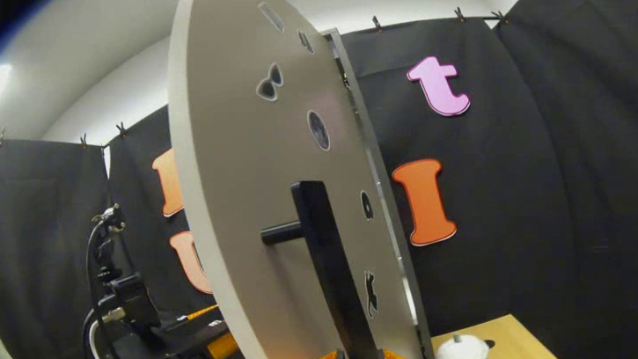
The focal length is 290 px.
Input: By what amount is the point at 549,182 deeper than the point at 329,104? Use cm. Digits only.
Output: 41.1
Input: How far does the camera sit from the point at 148,186? Use cm. Digits only.
Output: 97.2
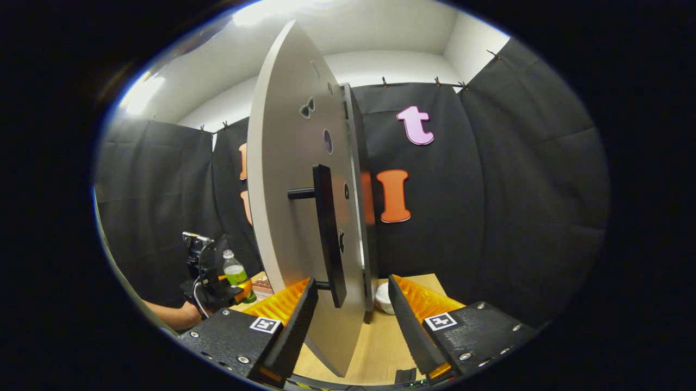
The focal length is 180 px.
Input: How far does the camera sit from the point at 231,137? Use cm. Digits only.
Output: 86.2
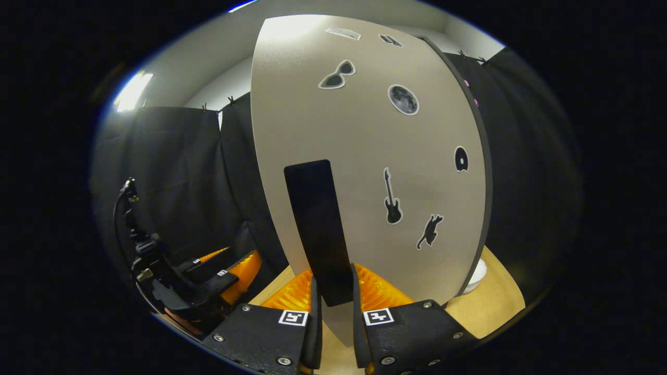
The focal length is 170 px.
Input: How far does the camera sit from the point at 439,104? Use cm. Digits only.
Output: 12.6
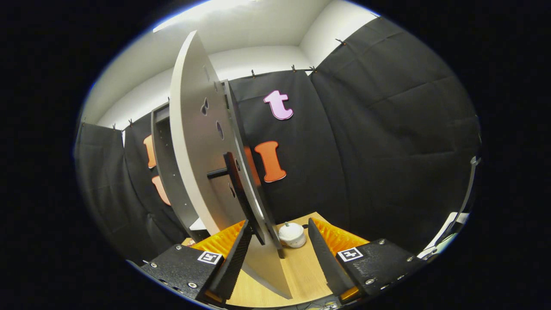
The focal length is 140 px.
Input: How far does the camera sit from the point at 232,240? Use cm. Digits only.
Output: 9.8
